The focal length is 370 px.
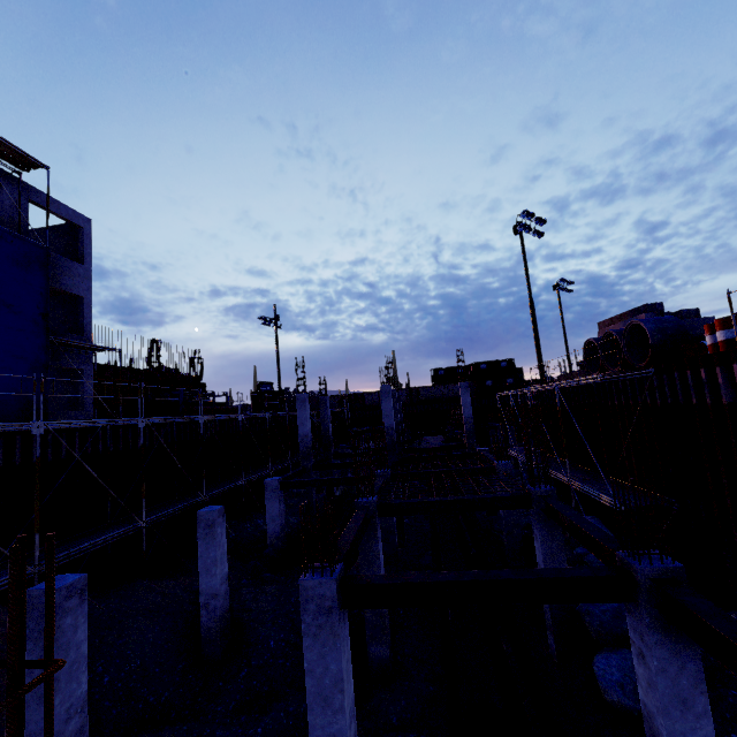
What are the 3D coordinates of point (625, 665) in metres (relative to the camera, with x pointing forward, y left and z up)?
(7.84, -5.48, -6.31)

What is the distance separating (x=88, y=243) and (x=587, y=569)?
26.4 meters

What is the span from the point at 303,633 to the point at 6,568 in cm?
1019

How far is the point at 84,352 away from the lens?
19625mm

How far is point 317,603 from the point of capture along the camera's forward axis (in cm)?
580

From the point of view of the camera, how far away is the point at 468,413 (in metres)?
25.1

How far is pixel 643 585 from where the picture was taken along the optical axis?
205 inches

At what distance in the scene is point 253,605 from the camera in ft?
43.0

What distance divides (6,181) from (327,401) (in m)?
20.0

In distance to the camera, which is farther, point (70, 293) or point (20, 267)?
point (70, 293)

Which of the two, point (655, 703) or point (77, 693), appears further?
point (77, 693)

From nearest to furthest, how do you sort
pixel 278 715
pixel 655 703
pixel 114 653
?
pixel 655 703, pixel 278 715, pixel 114 653

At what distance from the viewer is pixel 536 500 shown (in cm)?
1012

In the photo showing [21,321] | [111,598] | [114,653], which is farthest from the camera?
[21,321]

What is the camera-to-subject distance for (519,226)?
24.0 metres

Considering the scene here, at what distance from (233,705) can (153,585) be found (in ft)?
19.4

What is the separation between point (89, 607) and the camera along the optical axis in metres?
12.1

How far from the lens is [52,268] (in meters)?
18.5

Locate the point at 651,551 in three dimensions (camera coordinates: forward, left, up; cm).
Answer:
(571, -438, -283)

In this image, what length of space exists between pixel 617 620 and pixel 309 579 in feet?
25.7

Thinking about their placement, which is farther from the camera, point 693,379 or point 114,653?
point 114,653

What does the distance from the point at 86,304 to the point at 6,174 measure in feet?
21.1

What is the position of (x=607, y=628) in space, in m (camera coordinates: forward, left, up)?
(8.65, -5.61, -6.09)
